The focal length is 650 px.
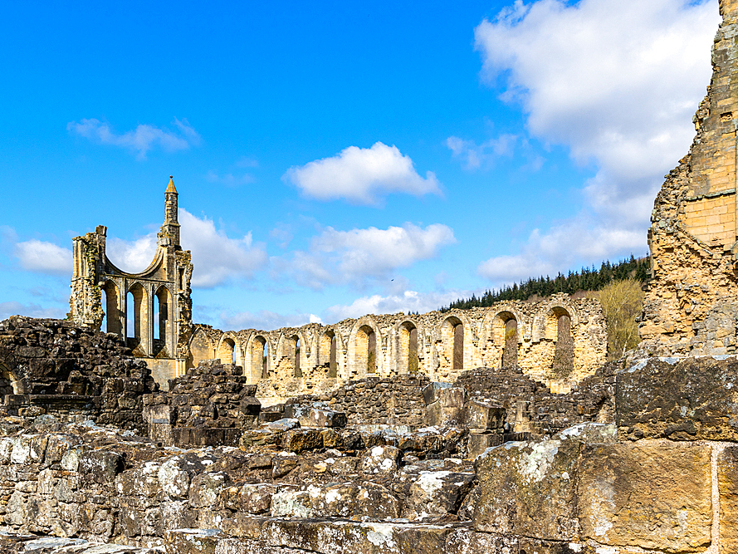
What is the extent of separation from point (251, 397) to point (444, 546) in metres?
9.98

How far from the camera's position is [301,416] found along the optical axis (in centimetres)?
803

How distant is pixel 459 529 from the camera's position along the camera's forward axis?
231 cm

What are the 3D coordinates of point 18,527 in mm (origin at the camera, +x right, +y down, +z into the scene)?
(-2642, 1884, 4863)

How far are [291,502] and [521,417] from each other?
38.4 ft

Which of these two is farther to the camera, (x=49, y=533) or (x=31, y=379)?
(x=31, y=379)

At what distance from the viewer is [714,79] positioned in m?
13.2

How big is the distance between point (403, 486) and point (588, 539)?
3.54 feet

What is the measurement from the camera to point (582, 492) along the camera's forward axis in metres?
2.07

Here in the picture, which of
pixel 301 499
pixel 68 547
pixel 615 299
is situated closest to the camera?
pixel 301 499

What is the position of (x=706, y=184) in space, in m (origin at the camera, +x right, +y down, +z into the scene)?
(6.72, -1.83, 13.21)

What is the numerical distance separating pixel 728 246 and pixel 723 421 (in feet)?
40.8

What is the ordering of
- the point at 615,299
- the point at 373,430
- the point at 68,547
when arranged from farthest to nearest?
the point at 615,299 → the point at 373,430 → the point at 68,547

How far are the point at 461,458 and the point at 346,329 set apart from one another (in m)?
22.9

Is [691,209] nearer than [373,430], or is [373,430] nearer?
[373,430]

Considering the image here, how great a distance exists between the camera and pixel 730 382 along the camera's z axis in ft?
6.44

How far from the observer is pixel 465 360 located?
1000 inches

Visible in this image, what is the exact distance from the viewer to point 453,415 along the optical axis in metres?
11.7

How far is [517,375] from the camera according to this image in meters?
16.8

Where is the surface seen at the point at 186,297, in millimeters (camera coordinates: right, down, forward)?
(-10587, 1201, 37629)

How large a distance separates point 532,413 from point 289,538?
1247 cm

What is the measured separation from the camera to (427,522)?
2587mm

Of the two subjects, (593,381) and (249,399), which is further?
(593,381)
